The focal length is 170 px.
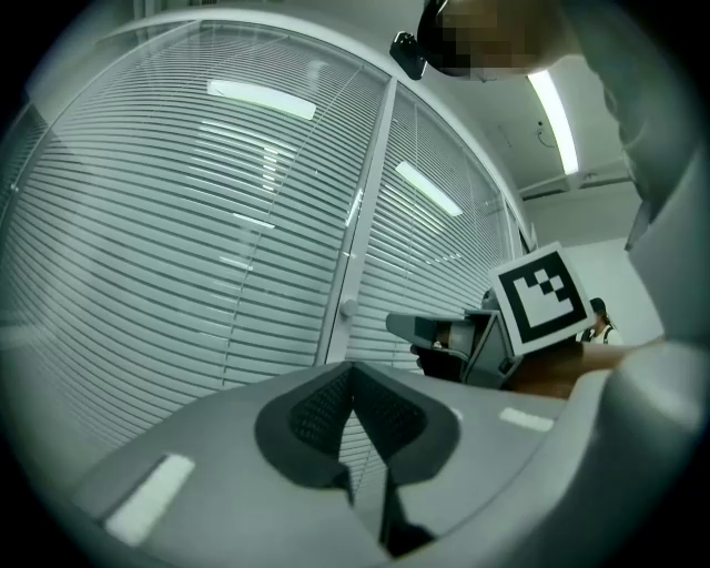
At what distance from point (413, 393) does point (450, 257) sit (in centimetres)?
53.9

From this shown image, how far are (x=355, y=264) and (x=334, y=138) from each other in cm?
34.9

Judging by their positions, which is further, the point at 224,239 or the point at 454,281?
the point at 454,281

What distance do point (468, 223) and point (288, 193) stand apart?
674 mm

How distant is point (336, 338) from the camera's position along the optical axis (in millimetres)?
281

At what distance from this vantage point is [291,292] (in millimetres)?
281

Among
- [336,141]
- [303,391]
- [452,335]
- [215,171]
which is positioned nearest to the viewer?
[303,391]

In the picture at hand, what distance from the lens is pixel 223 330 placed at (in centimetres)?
22.2

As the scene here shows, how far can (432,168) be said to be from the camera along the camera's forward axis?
524 millimetres

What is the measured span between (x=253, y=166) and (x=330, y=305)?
0.314 m

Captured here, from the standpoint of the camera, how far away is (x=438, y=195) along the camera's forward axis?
20.11 inches

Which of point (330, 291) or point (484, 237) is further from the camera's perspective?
point (484, 237)

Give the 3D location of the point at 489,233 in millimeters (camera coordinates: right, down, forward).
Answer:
(685, -250, 697)

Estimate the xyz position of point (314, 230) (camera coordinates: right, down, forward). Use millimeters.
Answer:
(-78, -102, 312)

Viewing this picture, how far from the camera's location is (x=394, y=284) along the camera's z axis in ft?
1.251

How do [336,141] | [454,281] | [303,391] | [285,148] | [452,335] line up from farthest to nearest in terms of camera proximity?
[454,281]
[336,141]
[285,148]
[452,335]
[303,391]

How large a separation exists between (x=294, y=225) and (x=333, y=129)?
1.046 feet

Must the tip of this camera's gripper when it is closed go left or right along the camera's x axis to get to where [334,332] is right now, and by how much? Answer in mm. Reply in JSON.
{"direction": "left", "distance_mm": 43}

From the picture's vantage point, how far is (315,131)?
13.05 inches

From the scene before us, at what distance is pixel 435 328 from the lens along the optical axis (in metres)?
0.143

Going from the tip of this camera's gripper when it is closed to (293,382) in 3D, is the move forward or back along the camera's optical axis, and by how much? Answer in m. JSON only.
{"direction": "back", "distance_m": 0.039}

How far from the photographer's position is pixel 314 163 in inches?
12.74

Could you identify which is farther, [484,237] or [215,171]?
[484,237]

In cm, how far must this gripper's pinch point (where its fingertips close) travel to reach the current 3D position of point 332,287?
21.0

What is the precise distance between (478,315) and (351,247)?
0.816 ft

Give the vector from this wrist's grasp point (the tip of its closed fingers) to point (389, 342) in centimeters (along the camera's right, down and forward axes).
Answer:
(7.1, 8.1, 25.0)

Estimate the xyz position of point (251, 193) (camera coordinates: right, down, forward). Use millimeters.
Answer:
(-191, -165, 259)
